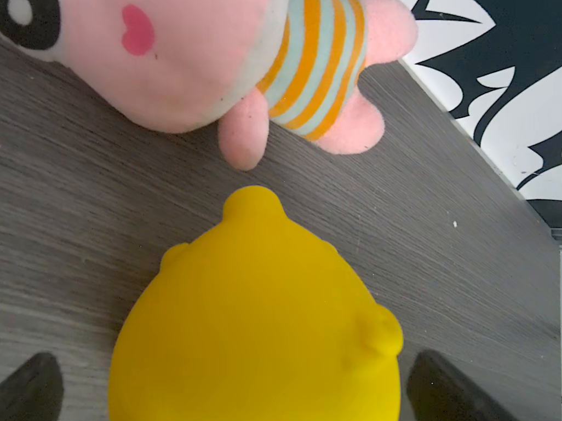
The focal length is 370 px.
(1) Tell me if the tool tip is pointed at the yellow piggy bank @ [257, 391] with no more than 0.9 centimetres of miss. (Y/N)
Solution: N
